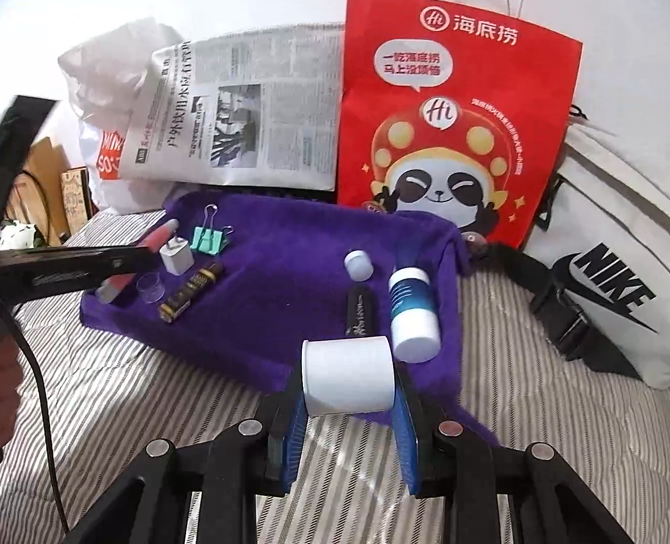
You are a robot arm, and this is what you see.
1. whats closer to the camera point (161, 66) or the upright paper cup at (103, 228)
not found
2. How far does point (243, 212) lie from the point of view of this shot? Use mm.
359
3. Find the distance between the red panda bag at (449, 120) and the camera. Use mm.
259
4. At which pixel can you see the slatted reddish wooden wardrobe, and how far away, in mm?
slatted reddish wooden wardrobe not found
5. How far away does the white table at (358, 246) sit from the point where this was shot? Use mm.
not in frame
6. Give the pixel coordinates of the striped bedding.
(143, 400)
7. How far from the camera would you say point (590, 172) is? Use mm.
215
